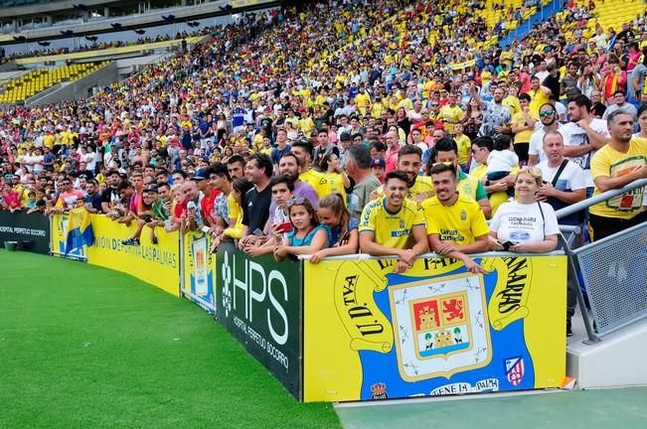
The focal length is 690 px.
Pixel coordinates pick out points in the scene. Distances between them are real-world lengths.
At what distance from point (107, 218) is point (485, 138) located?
861cm

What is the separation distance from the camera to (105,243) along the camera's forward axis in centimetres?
1393

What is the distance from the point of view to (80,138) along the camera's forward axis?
30.0m

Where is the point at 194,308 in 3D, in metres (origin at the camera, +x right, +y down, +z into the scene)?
(-1.69, 1.23, 9.05)

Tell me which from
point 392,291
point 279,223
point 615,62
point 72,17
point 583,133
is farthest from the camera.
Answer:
point 72,17

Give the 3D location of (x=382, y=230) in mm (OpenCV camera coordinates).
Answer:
(446, 125, 5262)

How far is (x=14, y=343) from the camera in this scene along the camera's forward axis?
6.92 meters

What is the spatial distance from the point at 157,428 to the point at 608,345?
3383 mm

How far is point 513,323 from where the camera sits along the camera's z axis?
5305mm

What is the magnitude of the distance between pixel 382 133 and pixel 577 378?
954cm

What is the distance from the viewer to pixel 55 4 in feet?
195

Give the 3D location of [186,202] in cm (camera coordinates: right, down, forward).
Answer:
(-193, -17, 972)

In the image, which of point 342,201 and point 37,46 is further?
point 37,46

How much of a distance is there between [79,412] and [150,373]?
3.38ft

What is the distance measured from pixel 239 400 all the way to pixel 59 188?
13983 millimetres

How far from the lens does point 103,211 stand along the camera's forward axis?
47.5ft

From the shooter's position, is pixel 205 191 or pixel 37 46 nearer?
pixel 205 191

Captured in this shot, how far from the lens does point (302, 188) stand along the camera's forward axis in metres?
6.54

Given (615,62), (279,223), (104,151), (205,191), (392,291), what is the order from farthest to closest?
1. (104,151)
2. (615,62)
3. (205,191)
4. (279,223)
5. (392,291)

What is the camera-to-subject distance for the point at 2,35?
204 feet

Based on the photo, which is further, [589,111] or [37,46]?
[37,46]

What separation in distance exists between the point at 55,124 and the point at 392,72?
20409 millimetres

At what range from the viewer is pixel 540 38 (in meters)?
18.8
